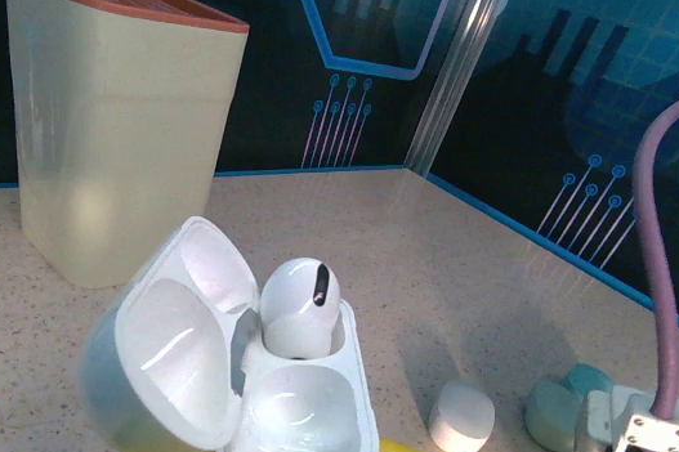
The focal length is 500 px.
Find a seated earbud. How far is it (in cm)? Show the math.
Location: (300, 295)
Edges: (260, 308), (338, 308)
Size in pixels = 338 − 260 = 78 px
Actual size ≈ 1.4 cm
Depth = focal length × actual size / size in pixels = 500 × 1.4 / 78 = 9.0 cm
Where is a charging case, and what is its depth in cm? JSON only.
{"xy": [183, 383], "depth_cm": 6.2}
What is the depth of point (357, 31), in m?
0.70
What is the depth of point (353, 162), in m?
0.85
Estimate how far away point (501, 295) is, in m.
0.57
